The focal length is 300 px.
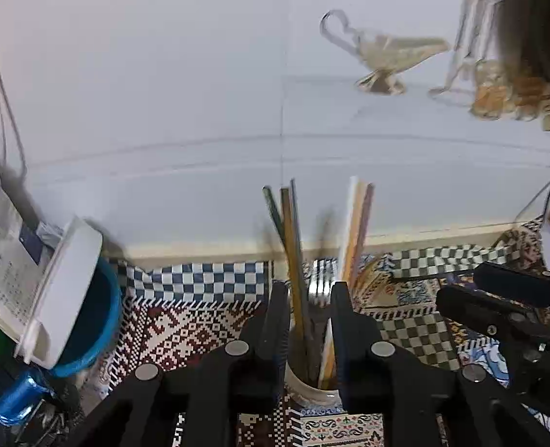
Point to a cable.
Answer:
(548, 197)

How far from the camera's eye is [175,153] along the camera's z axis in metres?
0.296

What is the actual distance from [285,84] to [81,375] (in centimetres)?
39.7

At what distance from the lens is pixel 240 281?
0.392 meters

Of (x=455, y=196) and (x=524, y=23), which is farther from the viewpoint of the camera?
(x=455, y=196)

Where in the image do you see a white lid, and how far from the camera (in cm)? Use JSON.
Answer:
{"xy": [74, 297], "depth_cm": 22.5}

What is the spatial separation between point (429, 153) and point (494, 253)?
0.239 metres

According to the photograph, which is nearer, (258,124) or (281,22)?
(281,22)

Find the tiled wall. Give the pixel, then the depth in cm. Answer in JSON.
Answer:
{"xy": [213, 72], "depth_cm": 24.0}

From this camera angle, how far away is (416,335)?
12.93 inches

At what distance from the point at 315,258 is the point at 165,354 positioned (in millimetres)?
235

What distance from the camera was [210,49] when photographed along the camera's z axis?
224 mm

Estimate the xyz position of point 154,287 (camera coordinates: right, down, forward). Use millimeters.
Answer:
(-168, 87, 383)

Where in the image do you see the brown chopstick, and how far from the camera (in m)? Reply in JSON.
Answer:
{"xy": [291, 254], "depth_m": 0.243}

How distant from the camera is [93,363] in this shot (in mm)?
275

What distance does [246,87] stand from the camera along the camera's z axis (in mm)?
252

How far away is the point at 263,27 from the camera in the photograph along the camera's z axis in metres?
0.213

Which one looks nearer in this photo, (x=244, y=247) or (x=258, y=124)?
(x=258, y=124)

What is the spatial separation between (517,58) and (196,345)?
0.511 meters

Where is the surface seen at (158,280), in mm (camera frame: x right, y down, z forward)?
(-160, 77, 380)

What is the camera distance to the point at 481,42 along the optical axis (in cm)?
20.7
